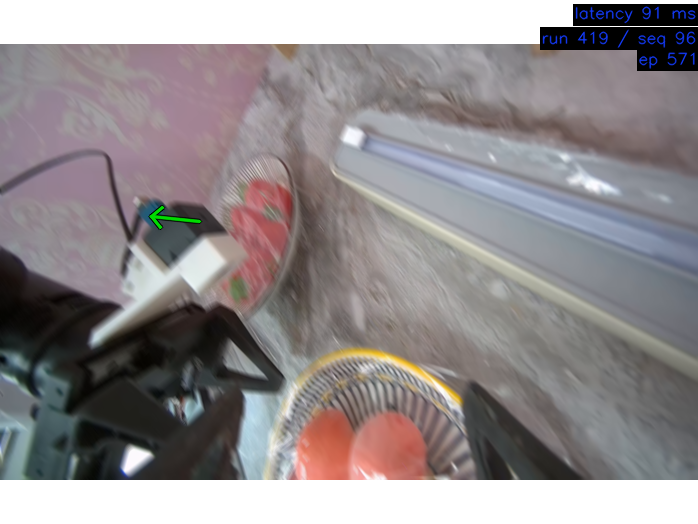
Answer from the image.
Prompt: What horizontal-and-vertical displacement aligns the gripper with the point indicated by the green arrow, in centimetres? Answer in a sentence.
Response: Adjust 12.4 cm to the left and 4.2 cm up.

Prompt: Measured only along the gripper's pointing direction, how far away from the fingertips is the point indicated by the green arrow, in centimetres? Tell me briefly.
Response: 8.2 cm.

